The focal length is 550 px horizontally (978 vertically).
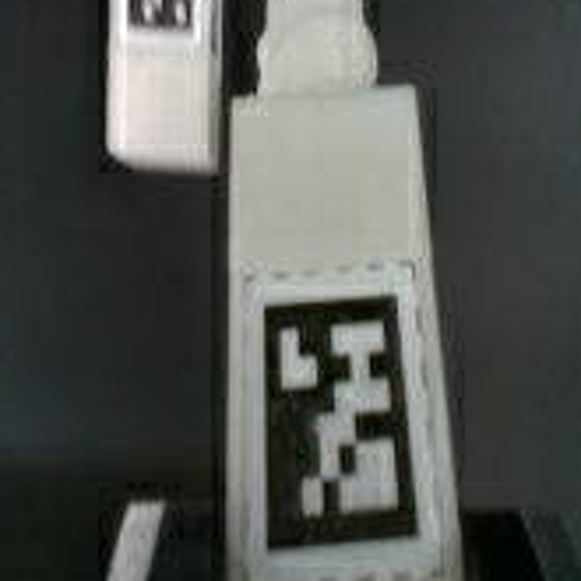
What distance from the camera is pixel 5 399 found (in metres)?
0.197

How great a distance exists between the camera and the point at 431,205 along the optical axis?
0.198 metres

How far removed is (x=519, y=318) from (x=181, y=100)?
0.412ft

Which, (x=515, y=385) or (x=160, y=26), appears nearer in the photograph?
(x=160, y=26)

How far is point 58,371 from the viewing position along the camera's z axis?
197 millimetres

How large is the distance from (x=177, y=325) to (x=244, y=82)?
0.054 m

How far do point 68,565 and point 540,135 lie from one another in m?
0.188

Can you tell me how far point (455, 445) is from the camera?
0.200 metres

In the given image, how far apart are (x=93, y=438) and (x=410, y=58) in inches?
5.31

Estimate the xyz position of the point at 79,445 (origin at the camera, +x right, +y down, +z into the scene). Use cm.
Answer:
(-7.4, 3.0, 19.8)

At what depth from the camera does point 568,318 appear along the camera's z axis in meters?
0.199

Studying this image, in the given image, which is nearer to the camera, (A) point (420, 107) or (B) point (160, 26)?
(B) point (160, 26)

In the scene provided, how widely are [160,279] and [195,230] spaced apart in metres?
0.016

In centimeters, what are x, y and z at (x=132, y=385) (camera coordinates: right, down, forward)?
(-5.5, 1.9, 19.7)

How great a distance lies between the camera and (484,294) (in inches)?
7.83

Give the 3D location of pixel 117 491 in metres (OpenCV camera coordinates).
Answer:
(-0.060, 0.039, 0.198)

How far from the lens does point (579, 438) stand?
0.201 m

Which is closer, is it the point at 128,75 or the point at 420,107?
the point at 128,75

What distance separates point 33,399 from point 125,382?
3.2cm

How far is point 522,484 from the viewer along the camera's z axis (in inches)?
7.91

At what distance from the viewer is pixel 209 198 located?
19.6 centimetres
